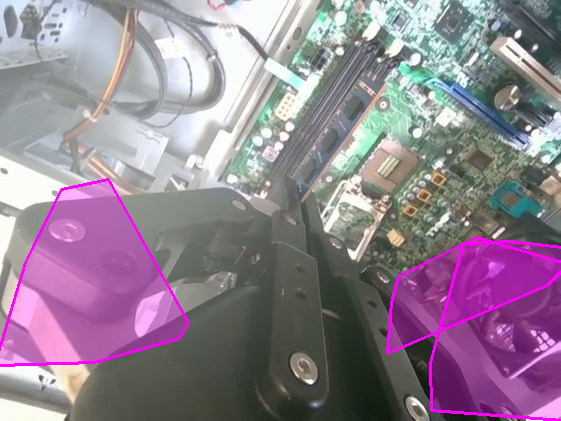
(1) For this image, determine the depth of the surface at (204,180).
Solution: Approx. 11.4 in
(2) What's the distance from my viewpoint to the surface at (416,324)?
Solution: Approx. 3.8 in
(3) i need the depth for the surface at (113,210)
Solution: Approx. 3.2 in
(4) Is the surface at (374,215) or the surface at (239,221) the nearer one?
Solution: The surface at (239,221)
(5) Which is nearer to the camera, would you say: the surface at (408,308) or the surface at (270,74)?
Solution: The surface at (408,308)
